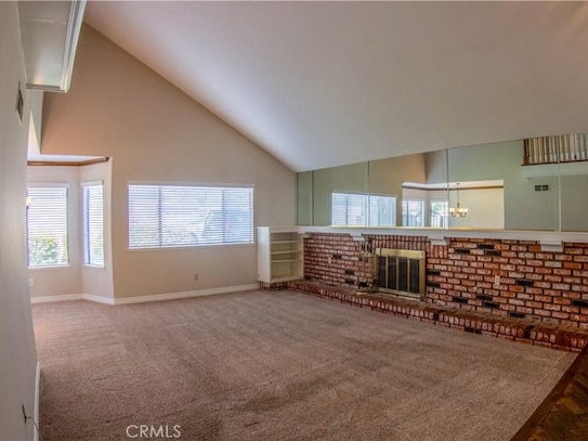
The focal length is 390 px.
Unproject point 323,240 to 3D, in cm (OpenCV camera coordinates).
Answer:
(58, 38, 768)

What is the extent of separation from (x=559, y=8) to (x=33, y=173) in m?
7.54

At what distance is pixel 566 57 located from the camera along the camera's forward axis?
344cm

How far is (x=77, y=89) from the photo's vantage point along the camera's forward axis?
6.14 m

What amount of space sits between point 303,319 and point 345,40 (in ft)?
11.7

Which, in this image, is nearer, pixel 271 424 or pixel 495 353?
pixel 271 424

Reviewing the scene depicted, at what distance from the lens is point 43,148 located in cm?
602

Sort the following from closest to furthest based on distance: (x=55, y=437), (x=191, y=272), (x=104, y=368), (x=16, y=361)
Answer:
(x=16, y=361), (x=55, y=437), (x=104, y=368), (x=191, y=272)

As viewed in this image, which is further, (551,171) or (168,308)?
(168,308)

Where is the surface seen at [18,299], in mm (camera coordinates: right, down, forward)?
(-1533, 441, 2231)

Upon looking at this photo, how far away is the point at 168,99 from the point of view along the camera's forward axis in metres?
6.86

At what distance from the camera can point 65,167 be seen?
6.92 meters

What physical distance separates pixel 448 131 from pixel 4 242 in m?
4.78

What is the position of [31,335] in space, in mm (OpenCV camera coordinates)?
(-2036, 893, 3107)

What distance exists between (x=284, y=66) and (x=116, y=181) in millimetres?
3391

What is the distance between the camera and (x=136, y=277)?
6624 mm

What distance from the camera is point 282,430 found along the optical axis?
104 inches

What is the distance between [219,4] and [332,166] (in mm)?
3456

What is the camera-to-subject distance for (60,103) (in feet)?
19.7

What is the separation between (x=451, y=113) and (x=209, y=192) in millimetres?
4394

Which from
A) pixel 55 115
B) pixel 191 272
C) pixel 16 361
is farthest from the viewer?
pixel 191 272

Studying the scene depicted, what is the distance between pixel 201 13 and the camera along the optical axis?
4706mm

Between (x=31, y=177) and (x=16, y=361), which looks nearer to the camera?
(x=16, y=361)
